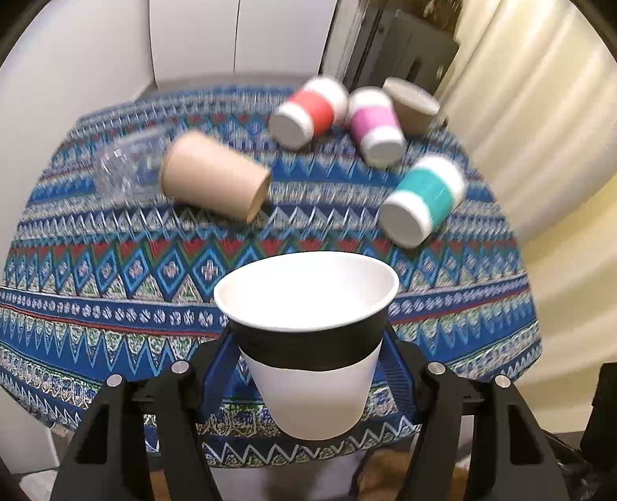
- From this vantage point, how far off is the spot at (x=248, y=312) in centimetres? A rough figure will do.
- It's 10 cm away.
- From this vantage point, how far off is the spot at (x=449, y=325) in centimetres? A rough figure will do.
- It's 21 cm away.
- From this vantage point, how far off is the spot at (x=349, y=204) in centimetres? A rough figure will do.
- It's 25 cm away.
- From this vantage point, how far off is the spot at (x=469, y=290) in centimetres? A rough figure will do.
- It's 23 cm away.
- From this vantage point, how far off is the spot at (x=368, y=240) in centimetres? A rough figure will do.
- It's 24 cm away.
- From this vantage point, how far off is the spot at (x=326, y=52) in centimetres? A rough figure will do.
- It's 106 cm away.
- How far back from the lens is the spot at (x=458, y=186) in centimetres? A rough figure will do.
- 21 cm from the camera.
- Not the pixel distance, the real one: how far is the spot at (x=458, y=186) from the spot at (x=326, y=52) in centimetres? A rough figure will do.
- About 136 cm apart.
